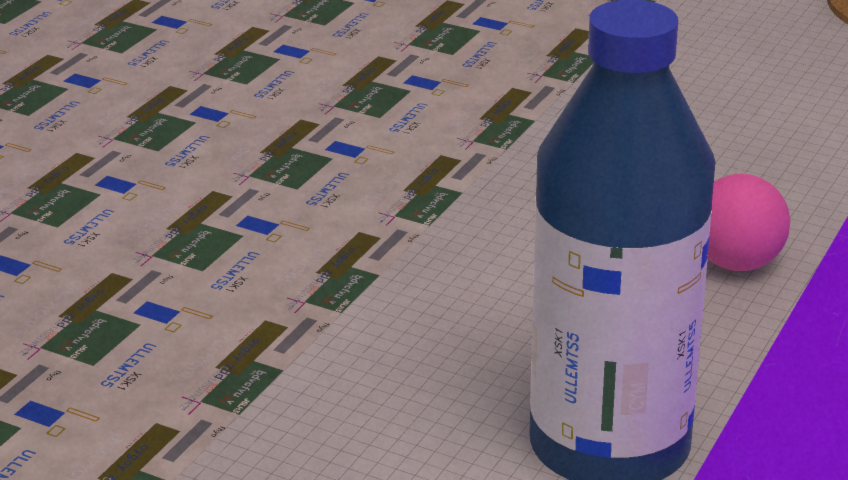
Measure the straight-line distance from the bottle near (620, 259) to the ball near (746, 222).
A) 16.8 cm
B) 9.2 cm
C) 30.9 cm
A)
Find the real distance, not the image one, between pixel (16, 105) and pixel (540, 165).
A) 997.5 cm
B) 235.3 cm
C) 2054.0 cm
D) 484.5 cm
B)
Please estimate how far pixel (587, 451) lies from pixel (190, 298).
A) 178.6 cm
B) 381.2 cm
A)
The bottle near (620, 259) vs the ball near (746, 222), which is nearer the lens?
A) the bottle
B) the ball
A)
